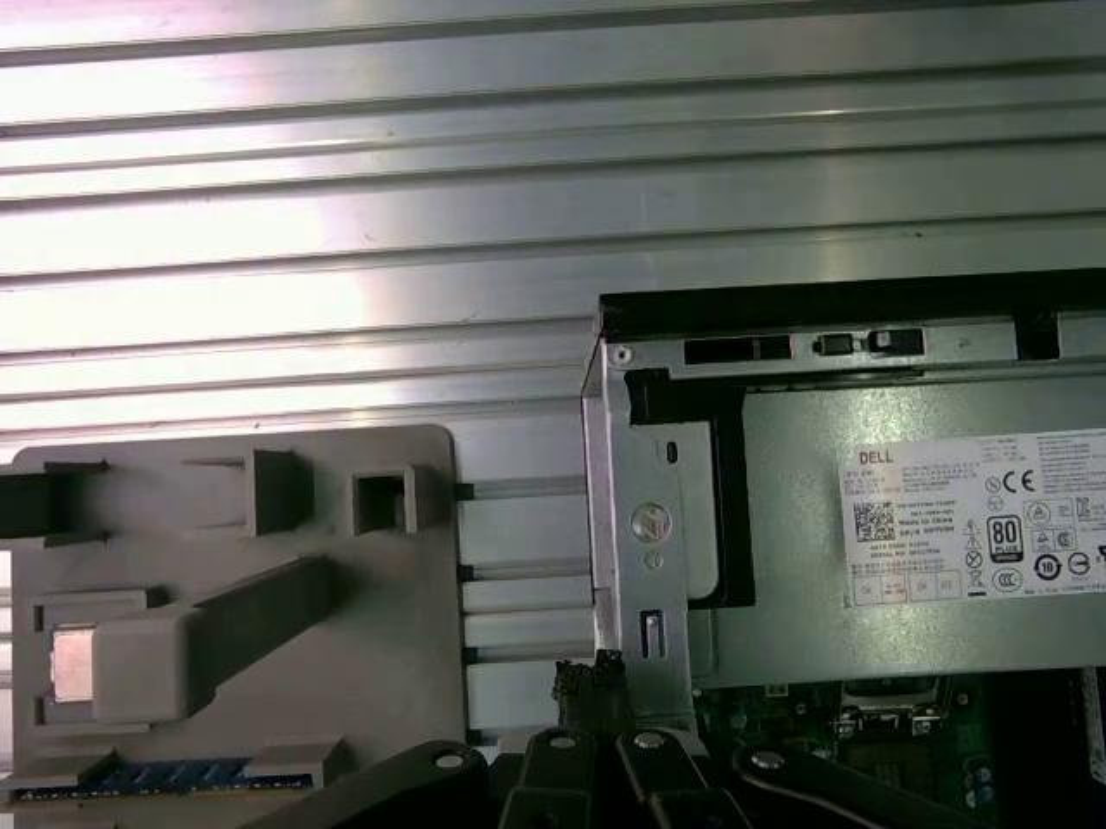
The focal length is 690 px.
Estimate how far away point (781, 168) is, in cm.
34.7
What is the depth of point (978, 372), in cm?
17.8
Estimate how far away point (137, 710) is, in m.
0.189
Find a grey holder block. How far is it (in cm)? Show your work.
Position in the image: (273, 475)
Endpoints: (247, 455), (251, 536)
Apparent size = sqrt((251 - 247)**2 + (536 - 455)**2) = 81 px
True size ~ 3.5 cm
Distance from the camera = focal length * true size / apparent size = 690 * 3.5 / 81 = 29.8 cm
